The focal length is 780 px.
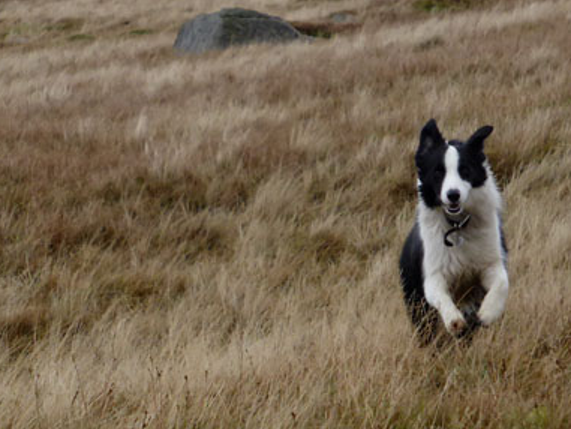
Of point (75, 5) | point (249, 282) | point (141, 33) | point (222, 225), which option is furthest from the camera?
point (75, 5)

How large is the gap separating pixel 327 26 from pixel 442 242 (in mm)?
15338

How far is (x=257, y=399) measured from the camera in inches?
123

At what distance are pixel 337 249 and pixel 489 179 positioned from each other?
8.09 feet

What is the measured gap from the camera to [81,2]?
98.2 feet

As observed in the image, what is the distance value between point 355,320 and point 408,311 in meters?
0.43

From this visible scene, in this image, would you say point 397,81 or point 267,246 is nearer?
point 267,246

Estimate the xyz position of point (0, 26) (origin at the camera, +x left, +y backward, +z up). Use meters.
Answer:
(9.53, -25.43, 6.29)

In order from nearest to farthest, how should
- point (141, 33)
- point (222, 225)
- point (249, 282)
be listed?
point (249, 282), point (222, 225), point (141, 33)

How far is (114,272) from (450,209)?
301 cm

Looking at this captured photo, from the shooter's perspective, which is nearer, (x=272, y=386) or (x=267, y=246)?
(x=272, y=386)

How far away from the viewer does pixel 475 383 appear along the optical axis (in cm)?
340

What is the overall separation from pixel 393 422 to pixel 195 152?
18.7 ft

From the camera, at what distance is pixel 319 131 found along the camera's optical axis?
29.7ft

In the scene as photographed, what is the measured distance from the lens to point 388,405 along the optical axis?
3124mm

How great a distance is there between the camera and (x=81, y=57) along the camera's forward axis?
56.6 feet

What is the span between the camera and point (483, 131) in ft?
12.4

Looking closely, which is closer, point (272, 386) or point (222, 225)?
point (272, 386)

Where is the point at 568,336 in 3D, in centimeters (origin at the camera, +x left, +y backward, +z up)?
(-135, -388, -58)

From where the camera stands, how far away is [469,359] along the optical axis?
3.64 meters

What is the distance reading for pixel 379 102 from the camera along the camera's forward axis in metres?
10.2

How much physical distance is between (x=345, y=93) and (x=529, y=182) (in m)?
4.26

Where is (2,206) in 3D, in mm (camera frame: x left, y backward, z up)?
(2566, -6944, 75)
